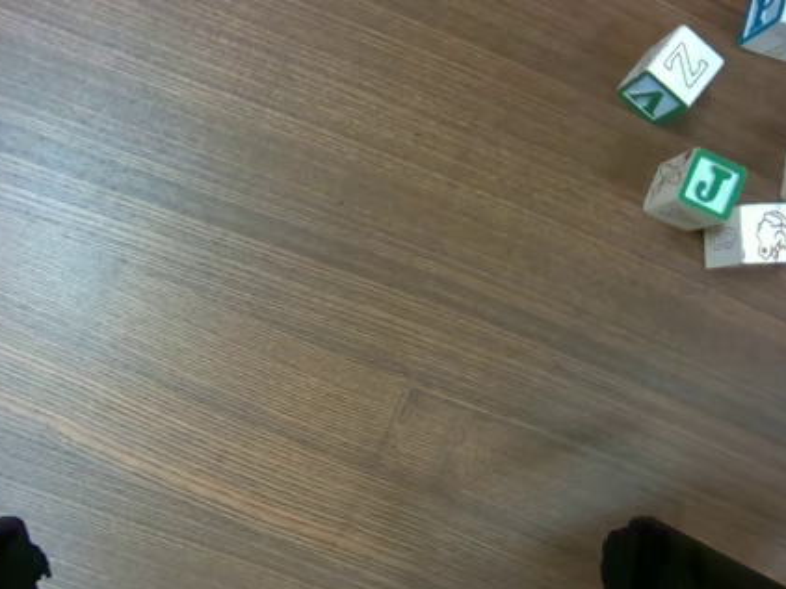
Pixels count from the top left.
gripper lateral delta to the pale cube at 757,240: right 8.7 in
the pale cube at 757,240 ahead of fingertips along the approach axis: 9.0 in
